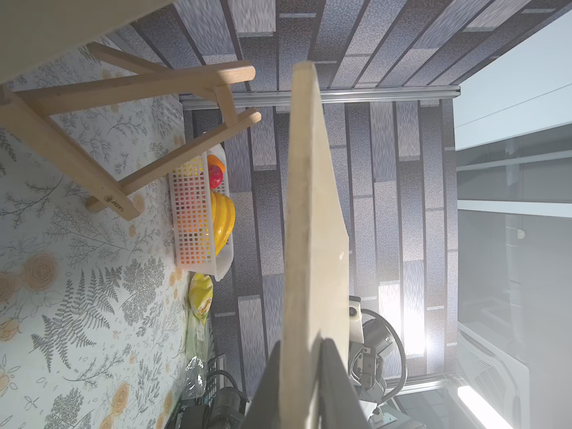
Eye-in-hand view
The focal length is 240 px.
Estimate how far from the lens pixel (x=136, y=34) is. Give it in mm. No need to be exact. 488
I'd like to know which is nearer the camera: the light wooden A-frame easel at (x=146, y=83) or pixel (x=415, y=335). light wooden A-frame easel at (x=146, y=83)
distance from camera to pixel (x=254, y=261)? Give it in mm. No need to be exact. 862
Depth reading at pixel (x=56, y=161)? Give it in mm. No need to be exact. 259
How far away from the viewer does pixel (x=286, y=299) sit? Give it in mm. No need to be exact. 70
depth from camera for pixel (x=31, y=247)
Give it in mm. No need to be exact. 277
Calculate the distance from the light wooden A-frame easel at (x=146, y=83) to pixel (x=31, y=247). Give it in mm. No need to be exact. 208
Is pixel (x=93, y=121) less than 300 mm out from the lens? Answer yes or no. No
